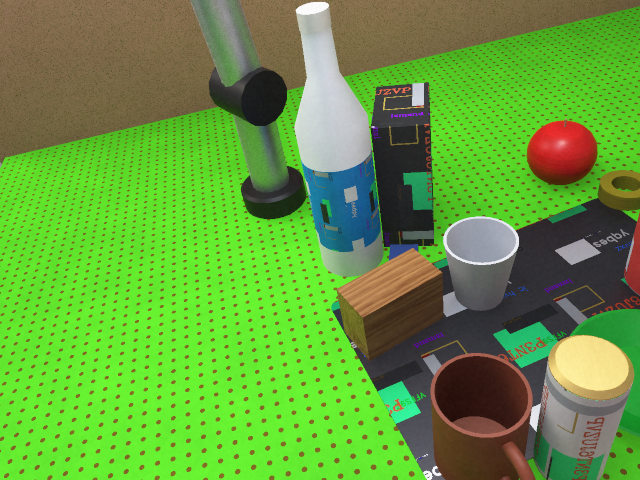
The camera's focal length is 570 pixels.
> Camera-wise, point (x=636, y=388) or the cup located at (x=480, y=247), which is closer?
point (x=636, y=388)
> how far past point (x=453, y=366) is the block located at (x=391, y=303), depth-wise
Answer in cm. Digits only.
8.9
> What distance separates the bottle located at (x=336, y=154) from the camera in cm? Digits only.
56.4
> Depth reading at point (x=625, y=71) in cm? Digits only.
93.4
